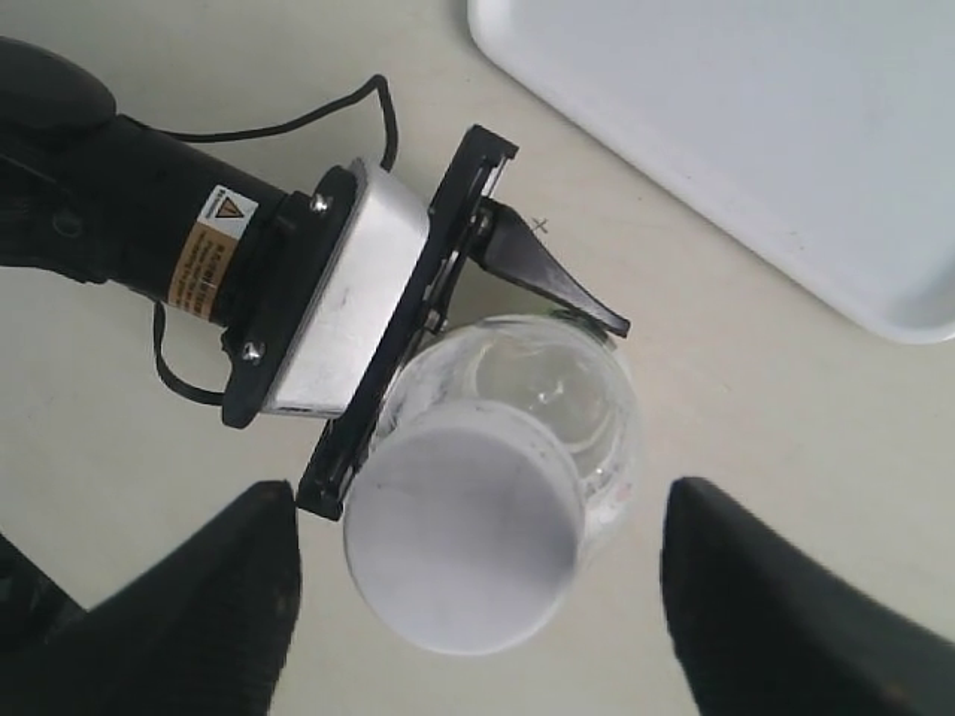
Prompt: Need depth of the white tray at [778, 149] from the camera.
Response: 32.2 cm

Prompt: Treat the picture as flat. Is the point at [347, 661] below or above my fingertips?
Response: below

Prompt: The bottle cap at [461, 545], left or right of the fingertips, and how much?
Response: left by 0.4 cm

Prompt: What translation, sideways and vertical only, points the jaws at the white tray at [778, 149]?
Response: right by 13.2 cm; up by 3.5 cm

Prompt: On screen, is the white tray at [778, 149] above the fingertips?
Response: yes

